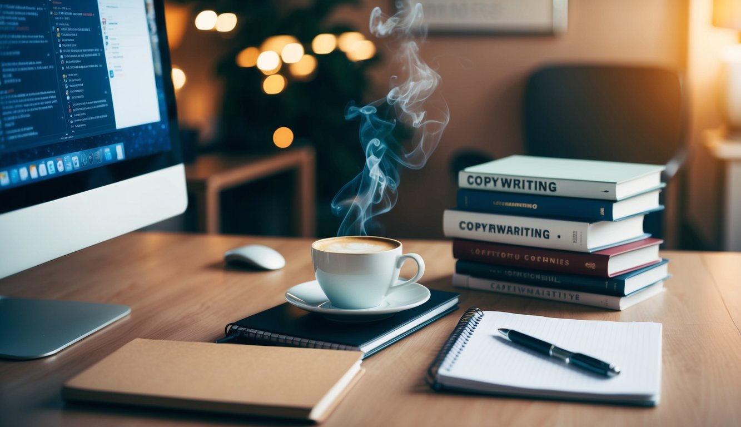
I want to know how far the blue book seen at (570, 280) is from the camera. About 46.4 inches
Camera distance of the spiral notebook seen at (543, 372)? About 37.9 inches
